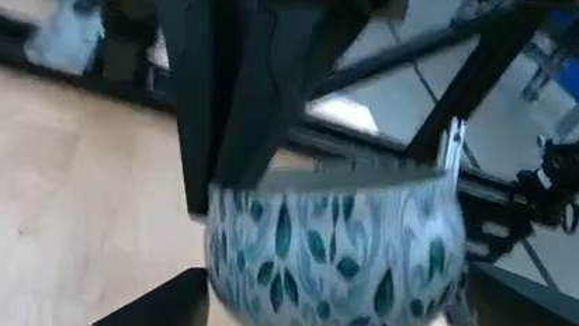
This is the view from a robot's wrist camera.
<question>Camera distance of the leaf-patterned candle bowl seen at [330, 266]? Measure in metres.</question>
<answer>0.08 m</answer>
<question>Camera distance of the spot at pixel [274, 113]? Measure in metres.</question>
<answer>0.11 m</answer>
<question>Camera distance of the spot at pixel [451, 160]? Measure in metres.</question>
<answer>0.53 m</answer>
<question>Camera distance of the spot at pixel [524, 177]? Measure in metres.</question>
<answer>0.69 m</answer>
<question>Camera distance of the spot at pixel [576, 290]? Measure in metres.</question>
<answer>2.29 m</answer>
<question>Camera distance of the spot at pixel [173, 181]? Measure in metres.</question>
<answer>0.41 m</answer>
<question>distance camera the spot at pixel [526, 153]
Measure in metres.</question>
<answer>3.49 m</answer>
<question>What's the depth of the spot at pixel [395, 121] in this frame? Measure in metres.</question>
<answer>2.63 m</answer>
